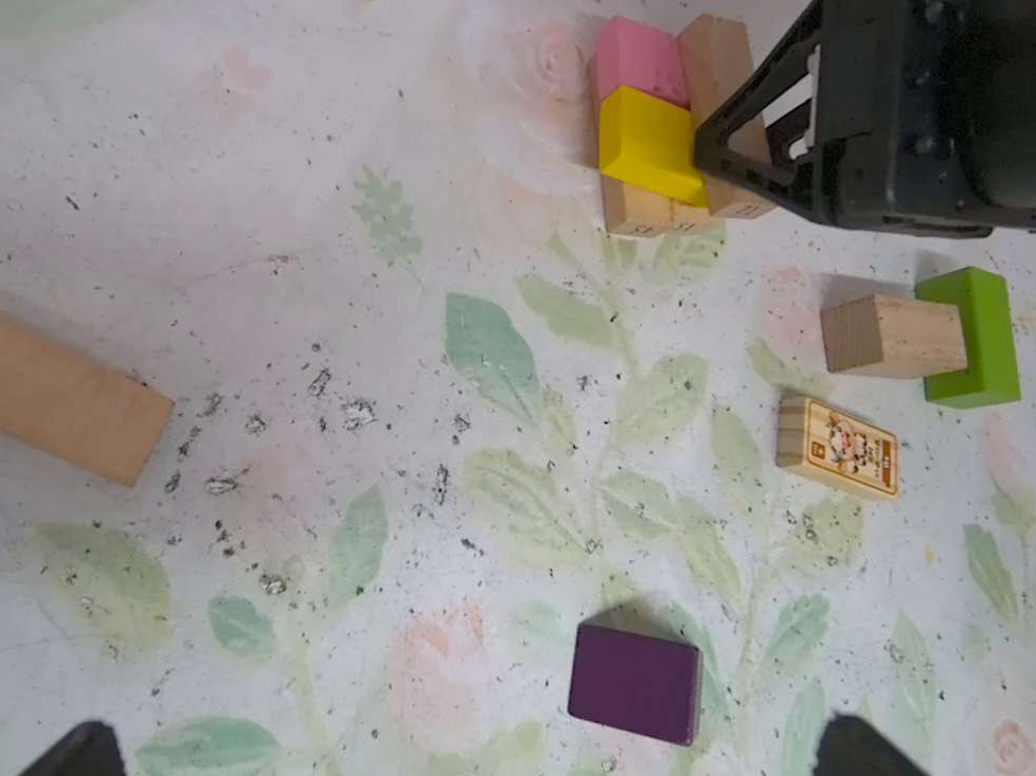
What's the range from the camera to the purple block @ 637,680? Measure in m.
About 0.245 m
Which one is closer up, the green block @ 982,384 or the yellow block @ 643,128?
The yellow block
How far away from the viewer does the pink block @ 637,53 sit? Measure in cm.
About 28.6 cm
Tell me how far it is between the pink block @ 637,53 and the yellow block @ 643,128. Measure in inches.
About 1.2 in
